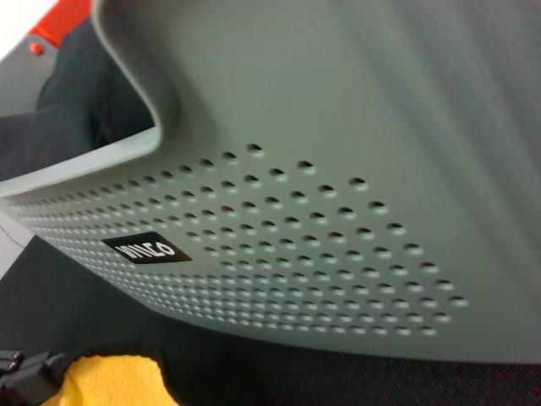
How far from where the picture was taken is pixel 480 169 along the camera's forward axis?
0.123m

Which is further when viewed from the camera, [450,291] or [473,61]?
[450,291]

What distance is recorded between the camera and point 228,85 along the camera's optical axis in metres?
0.122

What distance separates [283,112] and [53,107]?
0.149m

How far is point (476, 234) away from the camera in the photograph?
138 millimetres

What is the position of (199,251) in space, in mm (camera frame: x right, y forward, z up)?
(-31, 209, -19)

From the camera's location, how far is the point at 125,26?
0.370 ft

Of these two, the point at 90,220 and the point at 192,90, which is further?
the point at 90,220

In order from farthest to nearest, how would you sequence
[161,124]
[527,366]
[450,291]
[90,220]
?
[90,220] > [527,366] > [450,291] > [161,124]

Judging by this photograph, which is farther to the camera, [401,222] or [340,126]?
[401,222]

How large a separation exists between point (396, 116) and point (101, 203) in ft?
0.450

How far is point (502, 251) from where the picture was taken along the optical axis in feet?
0.463

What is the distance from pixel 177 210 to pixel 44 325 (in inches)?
15.49

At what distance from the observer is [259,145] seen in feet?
0.447

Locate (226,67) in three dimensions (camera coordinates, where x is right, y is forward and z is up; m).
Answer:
(-0.011, 0.118, 0.031)

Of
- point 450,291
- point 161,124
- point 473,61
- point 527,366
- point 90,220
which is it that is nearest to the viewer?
point 473,61

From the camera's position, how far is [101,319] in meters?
0.442

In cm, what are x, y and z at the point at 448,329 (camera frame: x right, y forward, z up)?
(6.2, 18.6, -4.5)

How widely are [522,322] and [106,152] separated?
14.2 centimetres

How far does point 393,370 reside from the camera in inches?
9.02

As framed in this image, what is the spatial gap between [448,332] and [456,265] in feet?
0.157

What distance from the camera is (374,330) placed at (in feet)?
0.683

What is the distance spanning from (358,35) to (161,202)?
10.6cm
